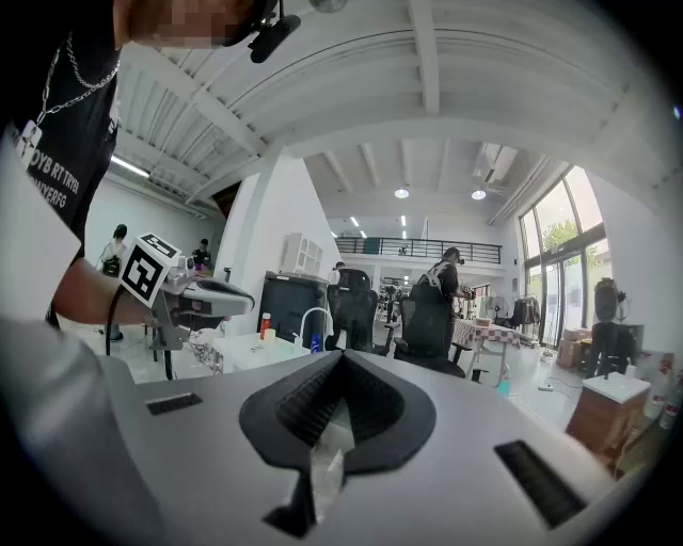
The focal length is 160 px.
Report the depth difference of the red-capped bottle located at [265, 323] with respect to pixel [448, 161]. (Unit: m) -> -3.31 meters.
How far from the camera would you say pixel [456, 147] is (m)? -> 3.82 meters.
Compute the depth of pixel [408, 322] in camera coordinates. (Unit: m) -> 1.57 meters.
